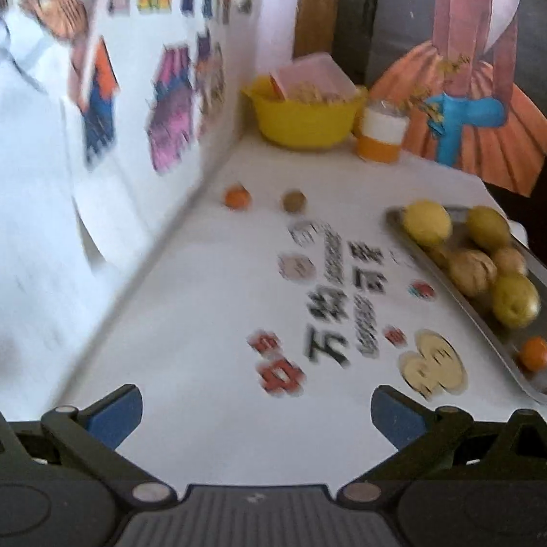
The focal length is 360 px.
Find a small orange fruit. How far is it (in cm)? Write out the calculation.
Location: (237, 196)
Edge pixels: (226, 188), (247, 209)
Size in pixels = √((247 − 226)² + (209 − 188)²) = 30 px
Actual size ≈ 3.3 cm
Depth = focal length × actual size / size in pixels = 360 × 3.3 / 30 = 39.6 cm
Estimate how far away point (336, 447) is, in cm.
20.5
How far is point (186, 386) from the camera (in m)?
0.23
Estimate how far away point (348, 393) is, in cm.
23.6
